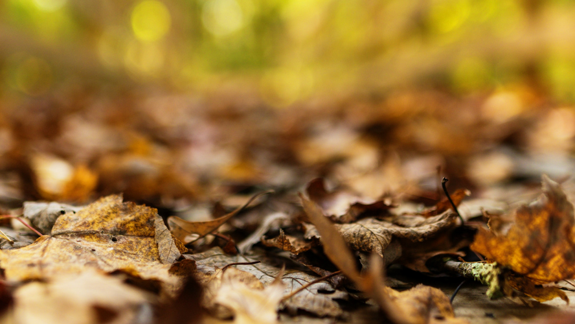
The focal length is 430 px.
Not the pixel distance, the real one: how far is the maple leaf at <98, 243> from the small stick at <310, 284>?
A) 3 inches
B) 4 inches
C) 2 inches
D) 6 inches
B
